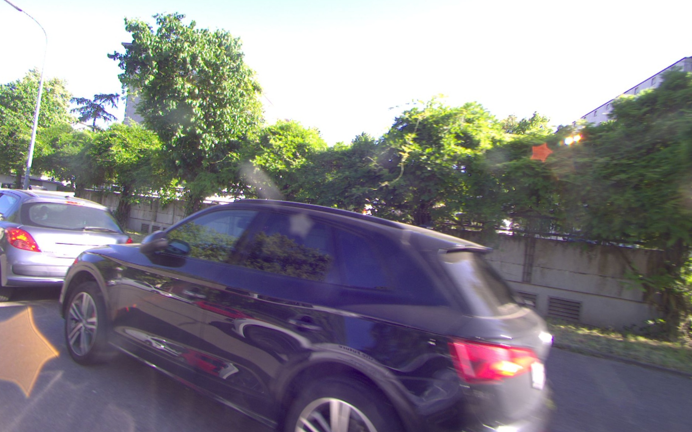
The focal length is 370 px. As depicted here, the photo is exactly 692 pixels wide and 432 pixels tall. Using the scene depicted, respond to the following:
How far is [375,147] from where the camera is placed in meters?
9.82

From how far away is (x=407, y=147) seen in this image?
25.2ft

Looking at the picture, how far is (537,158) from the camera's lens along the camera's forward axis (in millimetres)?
7388

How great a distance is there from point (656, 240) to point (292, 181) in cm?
864

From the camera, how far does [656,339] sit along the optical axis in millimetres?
6755

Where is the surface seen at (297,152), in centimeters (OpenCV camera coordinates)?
(-147, -187, 1146)

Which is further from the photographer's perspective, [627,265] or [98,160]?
[98,160]

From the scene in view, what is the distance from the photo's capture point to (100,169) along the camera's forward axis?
18443 millimetres

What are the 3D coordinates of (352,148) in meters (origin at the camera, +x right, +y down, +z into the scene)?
(0.18, -1.84, 10.73)

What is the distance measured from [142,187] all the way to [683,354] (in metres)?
18.0

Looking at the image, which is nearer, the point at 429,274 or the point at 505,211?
the point at 429,274

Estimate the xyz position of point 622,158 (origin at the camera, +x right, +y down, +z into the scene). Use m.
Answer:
(4.93, -0.99, 6.74)

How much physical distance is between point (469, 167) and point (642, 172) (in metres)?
3.27

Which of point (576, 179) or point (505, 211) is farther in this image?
point (505, 211)

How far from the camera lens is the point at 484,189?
8.13 meters

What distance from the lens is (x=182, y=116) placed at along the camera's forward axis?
38.8ft

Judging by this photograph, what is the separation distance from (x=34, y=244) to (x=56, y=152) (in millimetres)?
18029

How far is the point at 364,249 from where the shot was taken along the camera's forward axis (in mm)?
2385

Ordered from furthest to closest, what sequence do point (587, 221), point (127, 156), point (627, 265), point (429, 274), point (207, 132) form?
1. point (127, 156)
2. point (207, 132)
3. point (627, 265)
4. point (587, 221)
5. point (429, 274)

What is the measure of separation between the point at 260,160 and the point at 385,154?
13.5ft

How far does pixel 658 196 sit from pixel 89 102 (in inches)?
1841

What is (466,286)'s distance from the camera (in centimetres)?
208

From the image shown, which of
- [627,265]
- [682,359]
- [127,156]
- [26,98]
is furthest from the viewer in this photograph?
[26,98]
